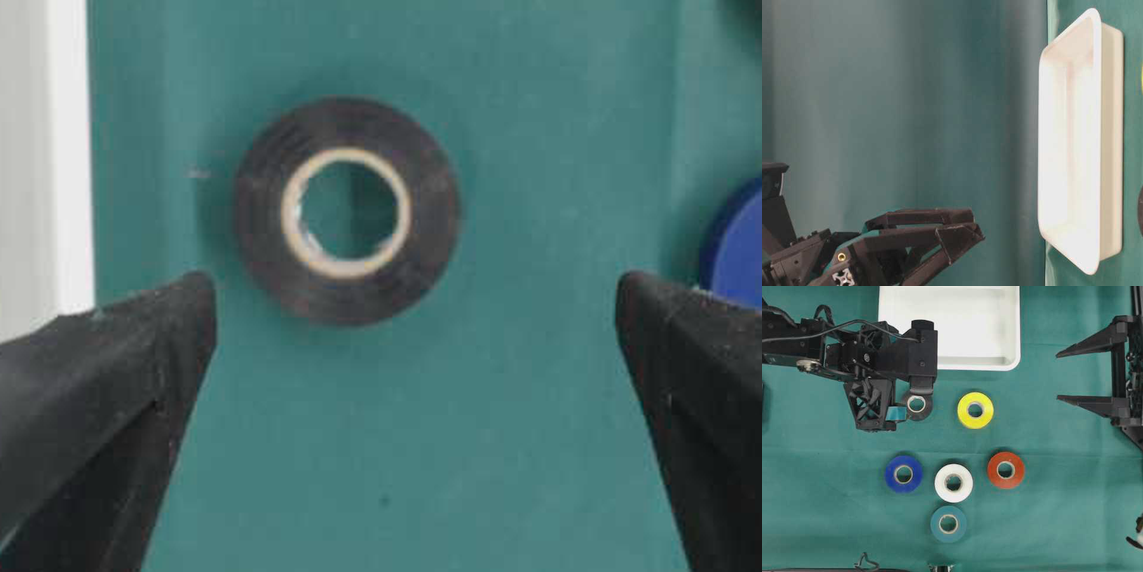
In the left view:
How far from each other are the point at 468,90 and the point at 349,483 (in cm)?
12.8

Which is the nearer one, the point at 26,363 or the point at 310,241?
the point at 26,363

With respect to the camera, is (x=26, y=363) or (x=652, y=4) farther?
(x=652, y=4)

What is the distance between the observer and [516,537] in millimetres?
353

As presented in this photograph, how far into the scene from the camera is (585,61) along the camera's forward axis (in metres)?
0.33

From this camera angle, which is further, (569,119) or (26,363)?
(569,119)

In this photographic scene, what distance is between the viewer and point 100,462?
138 millimetres

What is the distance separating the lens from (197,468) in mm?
350

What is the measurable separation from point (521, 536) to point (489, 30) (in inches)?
6.22

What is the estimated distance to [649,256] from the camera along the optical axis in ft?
1.12

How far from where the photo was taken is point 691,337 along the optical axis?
0.434ft

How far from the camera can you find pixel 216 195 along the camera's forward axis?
1.112ft

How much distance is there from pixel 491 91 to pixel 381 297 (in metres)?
0.07

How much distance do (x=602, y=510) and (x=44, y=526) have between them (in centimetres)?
24.9

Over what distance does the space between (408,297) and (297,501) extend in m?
0.08

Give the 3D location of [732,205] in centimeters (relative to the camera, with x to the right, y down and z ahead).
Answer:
(10.6, -2.4, 33.1)

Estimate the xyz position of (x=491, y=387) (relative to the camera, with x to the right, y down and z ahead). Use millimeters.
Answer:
(34, 32, 347)

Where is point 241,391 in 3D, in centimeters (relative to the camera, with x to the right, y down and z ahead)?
(-4.3, 3.3, 34.7)

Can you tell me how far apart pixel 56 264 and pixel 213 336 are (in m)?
0.15

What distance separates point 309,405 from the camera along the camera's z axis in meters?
0.35

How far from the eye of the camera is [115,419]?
125mm
